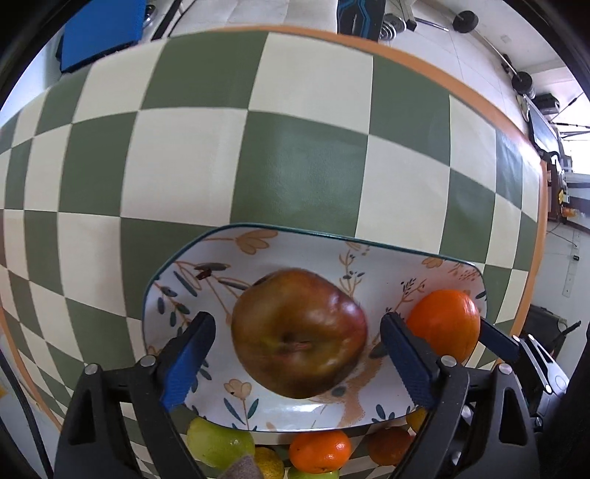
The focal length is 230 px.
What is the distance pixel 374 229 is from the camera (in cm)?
14.3

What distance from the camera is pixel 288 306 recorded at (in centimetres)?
8.5

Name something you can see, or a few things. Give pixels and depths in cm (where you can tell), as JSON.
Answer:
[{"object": "green pear", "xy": [218, 442]}, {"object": "checked tablecloth", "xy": [295, 166], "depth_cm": 12.8}, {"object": "orange", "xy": [444, 324], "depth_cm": 11.3}, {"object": "dark red apple", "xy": [299, 334], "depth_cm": 8.4}, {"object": "floral plate", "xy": [258, 254], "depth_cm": 11.8}]

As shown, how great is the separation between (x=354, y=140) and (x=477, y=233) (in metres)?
0.15

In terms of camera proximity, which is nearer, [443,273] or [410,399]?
[443,273]

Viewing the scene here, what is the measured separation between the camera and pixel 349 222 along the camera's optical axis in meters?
0.14

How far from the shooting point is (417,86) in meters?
0.13

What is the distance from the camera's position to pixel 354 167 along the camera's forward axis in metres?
0.13

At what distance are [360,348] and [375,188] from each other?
0.10 meters

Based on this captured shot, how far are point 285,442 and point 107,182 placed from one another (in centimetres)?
28.8

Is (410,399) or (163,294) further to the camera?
(410,399)

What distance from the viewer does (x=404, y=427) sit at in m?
0.20

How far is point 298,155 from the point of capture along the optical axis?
0.13 m

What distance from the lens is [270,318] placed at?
0.09 meters

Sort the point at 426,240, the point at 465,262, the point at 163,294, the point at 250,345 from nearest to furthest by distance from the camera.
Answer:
the point at 250,345, the point at 163,294, the point at 465,262, the point at 426,240

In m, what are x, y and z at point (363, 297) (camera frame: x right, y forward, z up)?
(0.044, 0.143, -0.032)

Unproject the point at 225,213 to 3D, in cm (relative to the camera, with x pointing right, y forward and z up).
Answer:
(-4.2, 12.8, 2.2)

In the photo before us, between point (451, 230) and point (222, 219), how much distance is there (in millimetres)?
174
